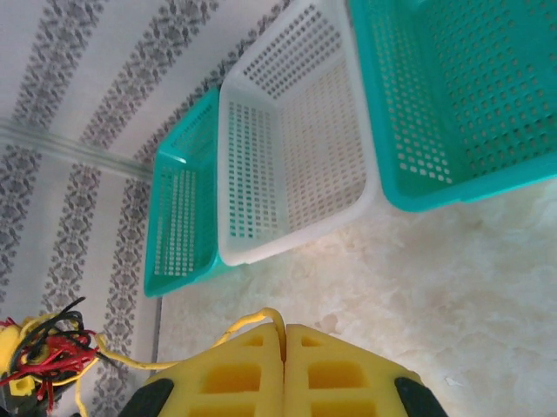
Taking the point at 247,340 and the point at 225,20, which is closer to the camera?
the point at 247,340

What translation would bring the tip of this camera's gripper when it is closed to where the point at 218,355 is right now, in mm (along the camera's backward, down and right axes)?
(21, -5, -14)

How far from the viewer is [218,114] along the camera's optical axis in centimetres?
59.0

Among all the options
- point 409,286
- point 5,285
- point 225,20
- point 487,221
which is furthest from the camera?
point 5,285

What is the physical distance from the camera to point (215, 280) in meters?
0.67

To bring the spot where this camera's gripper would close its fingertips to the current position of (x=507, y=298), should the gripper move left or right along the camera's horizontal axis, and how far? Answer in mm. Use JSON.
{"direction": "right", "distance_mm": 206}

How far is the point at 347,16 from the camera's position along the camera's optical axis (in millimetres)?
406

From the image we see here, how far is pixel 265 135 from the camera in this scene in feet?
1.98

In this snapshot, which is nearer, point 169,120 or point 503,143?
point 503,143

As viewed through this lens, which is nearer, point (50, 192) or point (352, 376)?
point (352, 376)

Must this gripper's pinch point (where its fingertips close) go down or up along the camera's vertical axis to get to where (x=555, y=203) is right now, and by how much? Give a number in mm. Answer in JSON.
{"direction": "up", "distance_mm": 43}

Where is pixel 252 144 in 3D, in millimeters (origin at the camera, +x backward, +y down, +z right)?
(-583, -115, -44)

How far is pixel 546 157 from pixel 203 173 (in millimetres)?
678

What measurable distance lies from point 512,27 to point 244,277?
1.635 ft

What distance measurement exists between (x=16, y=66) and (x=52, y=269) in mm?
422

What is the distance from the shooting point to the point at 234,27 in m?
0.57

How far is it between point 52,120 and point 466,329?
0.88 meters

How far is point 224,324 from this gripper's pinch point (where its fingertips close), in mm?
557

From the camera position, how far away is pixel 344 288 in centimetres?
44.0

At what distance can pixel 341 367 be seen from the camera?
0.07m

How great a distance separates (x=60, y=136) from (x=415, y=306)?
864mm

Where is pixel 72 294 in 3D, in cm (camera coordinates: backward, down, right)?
(-77.4, 18.9, -47.0)

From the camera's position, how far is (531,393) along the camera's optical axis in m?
0.28

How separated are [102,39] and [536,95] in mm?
635

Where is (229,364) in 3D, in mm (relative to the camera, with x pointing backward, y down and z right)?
(-70, 32, -10)

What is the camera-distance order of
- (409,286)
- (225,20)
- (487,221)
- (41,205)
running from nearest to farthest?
(487,221)
(409,286)
(225,20)
(41,205)

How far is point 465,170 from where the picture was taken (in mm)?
357
